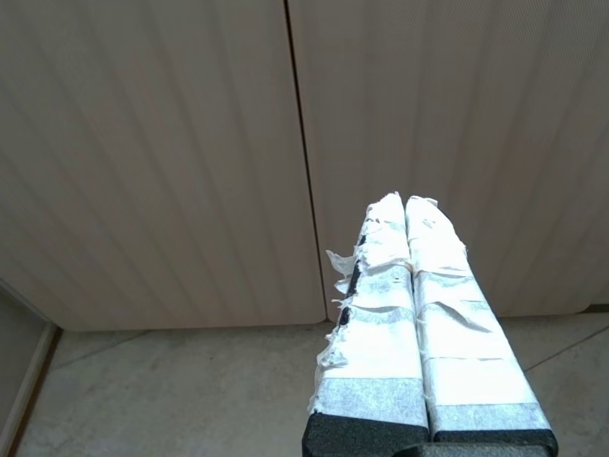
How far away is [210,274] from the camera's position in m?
0.65

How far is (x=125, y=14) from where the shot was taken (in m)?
0.36

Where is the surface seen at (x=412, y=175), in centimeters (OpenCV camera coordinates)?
(11.2, -5.5, 47.7)

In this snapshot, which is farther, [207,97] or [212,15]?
[207,97]

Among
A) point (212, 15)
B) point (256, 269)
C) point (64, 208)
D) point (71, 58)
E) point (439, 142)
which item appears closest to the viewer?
point (212, 15)

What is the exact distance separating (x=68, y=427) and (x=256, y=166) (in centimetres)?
56.7

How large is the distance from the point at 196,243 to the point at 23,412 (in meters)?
0.45

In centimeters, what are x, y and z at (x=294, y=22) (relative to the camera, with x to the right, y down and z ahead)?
(-0.6, -15.0, 35.1)

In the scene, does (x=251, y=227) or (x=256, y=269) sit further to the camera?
(x=256, y=269)

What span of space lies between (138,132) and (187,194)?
0.291 feet

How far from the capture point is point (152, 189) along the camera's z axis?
511mm

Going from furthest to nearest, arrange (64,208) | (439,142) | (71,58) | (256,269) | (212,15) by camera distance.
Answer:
(256,269), (64,208), (439,142), (71,58), (212,15)

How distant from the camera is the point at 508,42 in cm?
35.2

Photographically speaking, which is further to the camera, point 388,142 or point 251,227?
point 251,227

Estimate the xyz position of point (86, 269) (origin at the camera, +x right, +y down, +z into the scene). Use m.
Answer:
(-0.280, 0.055, 0.648)

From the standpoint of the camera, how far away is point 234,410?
0.75m

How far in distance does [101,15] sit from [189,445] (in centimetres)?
60.3

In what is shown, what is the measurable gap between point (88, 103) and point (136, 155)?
0.06 m

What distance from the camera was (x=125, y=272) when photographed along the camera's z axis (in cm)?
65.0

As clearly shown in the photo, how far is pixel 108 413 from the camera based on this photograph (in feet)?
2.53

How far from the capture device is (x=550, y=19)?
0.34 metres

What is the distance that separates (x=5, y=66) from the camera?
0.40 m

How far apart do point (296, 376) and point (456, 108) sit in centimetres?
52.7
